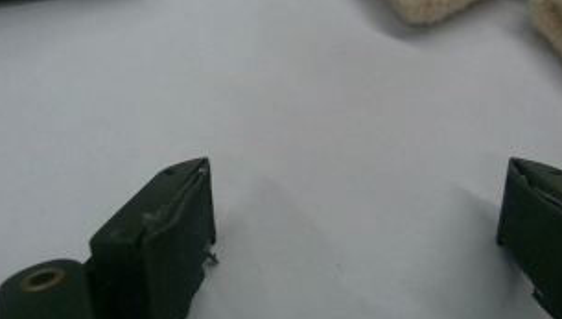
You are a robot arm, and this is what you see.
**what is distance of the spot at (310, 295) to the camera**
98 millimeters

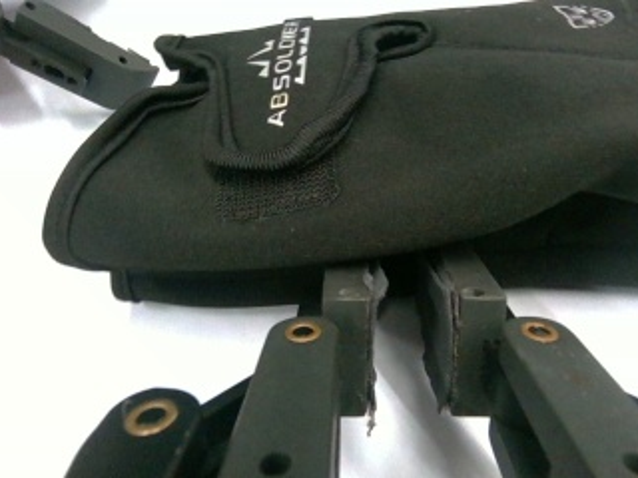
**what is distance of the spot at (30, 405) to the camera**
118 millimeters

